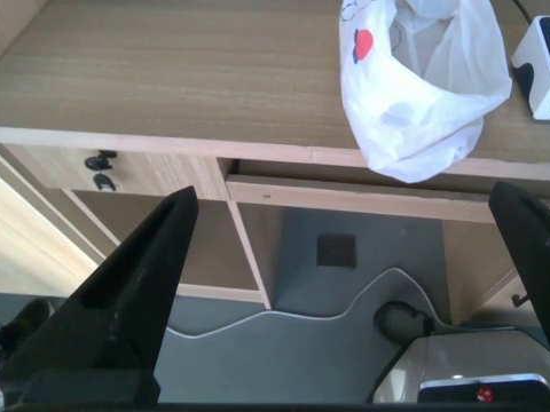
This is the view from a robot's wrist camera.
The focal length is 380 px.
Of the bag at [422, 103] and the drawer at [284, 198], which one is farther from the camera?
The drawer, it's more distant.
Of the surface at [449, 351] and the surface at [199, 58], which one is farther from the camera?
The surface at [449, 351], it's more distant.
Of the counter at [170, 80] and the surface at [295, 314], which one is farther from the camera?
The surface at [295, 314], it's more distant.
